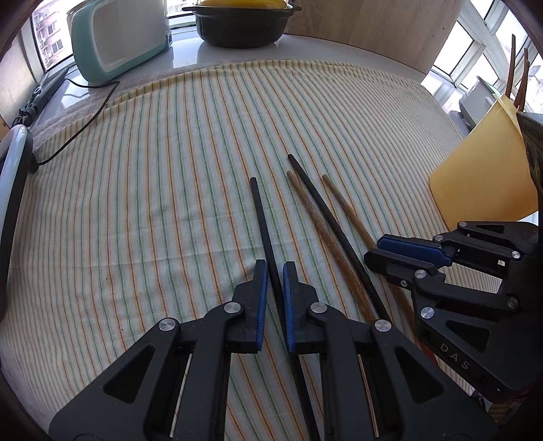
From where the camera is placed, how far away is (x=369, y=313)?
0.408 feet

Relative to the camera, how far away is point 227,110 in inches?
6.92

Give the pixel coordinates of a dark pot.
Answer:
[241,23]

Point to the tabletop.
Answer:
[189, 53]

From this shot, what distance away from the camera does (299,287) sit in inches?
3.72

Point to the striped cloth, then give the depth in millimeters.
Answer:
(152,187), 135 millimeters

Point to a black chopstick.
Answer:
(263, 221)

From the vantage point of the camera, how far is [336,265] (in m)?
0.14

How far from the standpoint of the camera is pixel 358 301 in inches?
5.03

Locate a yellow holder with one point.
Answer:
(481, 169)

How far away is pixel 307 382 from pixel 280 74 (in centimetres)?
30.6

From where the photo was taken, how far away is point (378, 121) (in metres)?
0.21

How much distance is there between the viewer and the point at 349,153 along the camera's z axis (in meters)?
0.18

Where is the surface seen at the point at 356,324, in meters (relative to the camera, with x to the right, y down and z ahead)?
(0.034, 0.044, 0.070)

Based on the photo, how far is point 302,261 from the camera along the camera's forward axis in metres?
0.13

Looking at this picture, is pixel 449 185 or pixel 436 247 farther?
pixel 449 185

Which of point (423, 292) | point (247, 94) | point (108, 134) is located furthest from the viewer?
point (247, 94)

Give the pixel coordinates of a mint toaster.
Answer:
(116, 37)

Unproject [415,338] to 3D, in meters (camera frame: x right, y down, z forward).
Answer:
(0.117, 0.101, 0.119)

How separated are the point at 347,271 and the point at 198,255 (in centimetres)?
9.9

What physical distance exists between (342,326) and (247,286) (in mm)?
48

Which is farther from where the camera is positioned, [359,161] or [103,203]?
[359,161]

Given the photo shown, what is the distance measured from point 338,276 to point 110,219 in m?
0.17
